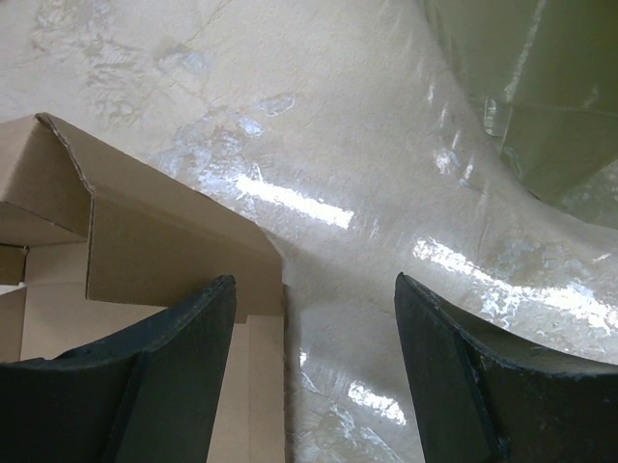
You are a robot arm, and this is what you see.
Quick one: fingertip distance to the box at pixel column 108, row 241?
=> around 7.3cm
